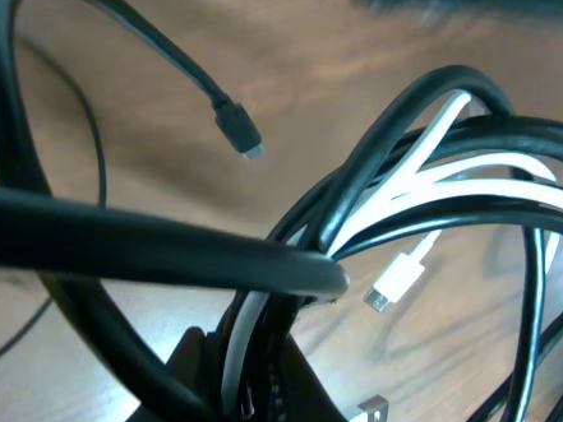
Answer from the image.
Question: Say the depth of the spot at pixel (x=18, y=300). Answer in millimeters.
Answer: 276

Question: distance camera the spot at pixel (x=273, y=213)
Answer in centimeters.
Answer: 34.7

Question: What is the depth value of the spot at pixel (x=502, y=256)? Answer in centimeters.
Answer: 42.1

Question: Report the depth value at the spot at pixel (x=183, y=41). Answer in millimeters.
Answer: 335

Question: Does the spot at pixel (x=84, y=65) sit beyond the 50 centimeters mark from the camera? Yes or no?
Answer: No.

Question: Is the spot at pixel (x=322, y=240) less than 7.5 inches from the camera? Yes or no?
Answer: Yes.

